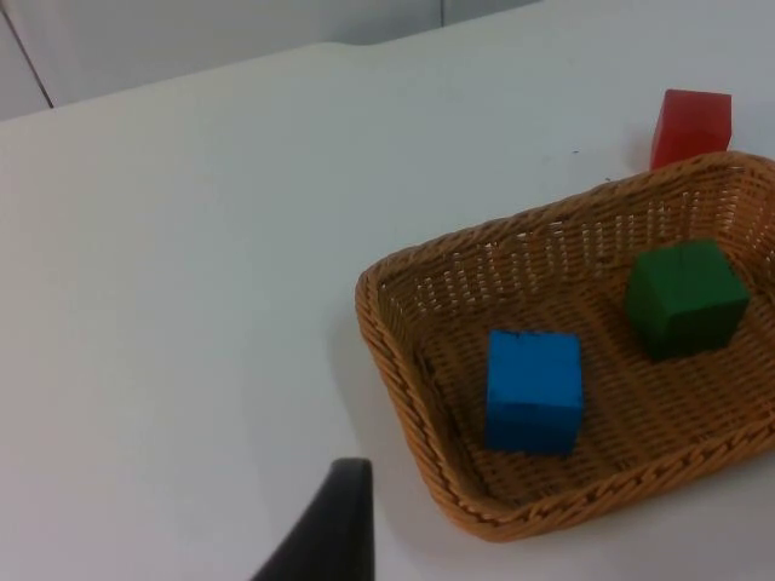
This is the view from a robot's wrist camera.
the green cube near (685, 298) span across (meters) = 0.071
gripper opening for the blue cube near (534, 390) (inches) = 1.9
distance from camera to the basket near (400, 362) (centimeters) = 40.8
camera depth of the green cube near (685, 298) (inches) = 16.8
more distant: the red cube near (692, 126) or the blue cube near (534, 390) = red cube
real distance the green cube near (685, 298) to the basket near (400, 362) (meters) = 0.168
